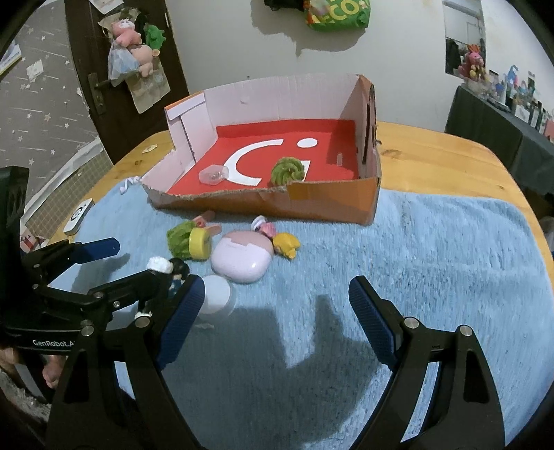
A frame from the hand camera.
> Checking: how far is the pink case at pixel <242, 259> from my camera right now?
Options: 6.4 inches | 10.2 inches
6.4 inches
> Give me the range from the camera to the surface at <214, 84>.
Options: 224.6 inches | 23.9 inches | 106.4 inches | 50.4 inches
50.4 inches
> From this vantage point, how far off is the surface at <154, 150>?
Options: 18.7 inches | 6.5 inches | 3.8 inches | 11.0 inches
18.7 inches
> Judging from the image, how far is the pink case at pixel <242, 259> from the surface at <372, 97>?
Options: 7.6 inches | 1.6 inches | 3.5 inches | 0.7 inches
7.6 inches
